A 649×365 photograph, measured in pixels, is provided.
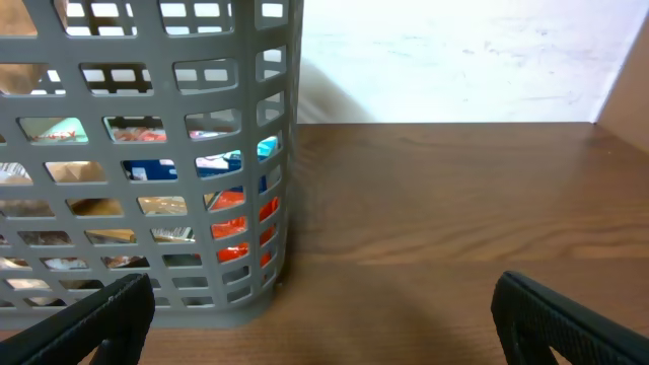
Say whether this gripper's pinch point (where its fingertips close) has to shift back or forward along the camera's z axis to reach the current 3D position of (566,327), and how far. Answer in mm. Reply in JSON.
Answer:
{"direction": "back", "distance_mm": 30}

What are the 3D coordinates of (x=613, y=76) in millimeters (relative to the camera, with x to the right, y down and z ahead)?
(521, -187, 583)

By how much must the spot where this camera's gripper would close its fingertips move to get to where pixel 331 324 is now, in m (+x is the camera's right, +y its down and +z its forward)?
(0.008, 0.084, 0.177)

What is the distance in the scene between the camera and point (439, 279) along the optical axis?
312mm

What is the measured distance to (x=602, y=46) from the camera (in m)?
0.555

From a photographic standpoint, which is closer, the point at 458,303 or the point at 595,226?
the point at 458,303

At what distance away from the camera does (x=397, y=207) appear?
0.406m

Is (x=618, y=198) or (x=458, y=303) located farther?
(x=618, y=198)

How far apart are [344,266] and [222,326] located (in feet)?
0.405

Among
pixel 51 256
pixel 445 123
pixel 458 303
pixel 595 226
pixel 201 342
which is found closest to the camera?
pixel 51 256

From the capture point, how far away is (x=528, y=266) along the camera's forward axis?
32.5 cm

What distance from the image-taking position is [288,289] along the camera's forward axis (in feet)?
0.989

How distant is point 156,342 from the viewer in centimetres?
25.8

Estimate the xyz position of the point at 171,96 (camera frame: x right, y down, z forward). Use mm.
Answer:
(-61, -35, 134)

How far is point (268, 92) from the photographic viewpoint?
0.156 meters

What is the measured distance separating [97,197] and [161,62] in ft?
0.271

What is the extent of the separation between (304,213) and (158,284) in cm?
19.9

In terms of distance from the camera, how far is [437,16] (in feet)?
1.728

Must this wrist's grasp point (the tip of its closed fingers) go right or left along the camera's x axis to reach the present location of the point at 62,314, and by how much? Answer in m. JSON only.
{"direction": "left", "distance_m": 0.057}

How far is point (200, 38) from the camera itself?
124 millimetres

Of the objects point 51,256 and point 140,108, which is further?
point 51,256

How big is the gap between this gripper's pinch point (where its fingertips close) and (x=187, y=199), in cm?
10.3

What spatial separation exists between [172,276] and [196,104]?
12.2 cm

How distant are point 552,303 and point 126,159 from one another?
16.6cm

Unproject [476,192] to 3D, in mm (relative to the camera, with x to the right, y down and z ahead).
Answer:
(204, 15, 433)

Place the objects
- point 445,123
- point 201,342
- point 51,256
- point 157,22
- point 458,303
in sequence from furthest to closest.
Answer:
point 445,123, point 458,303, point 201,342, point 51,256, point 157,22

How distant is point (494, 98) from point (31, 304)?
2.249ft
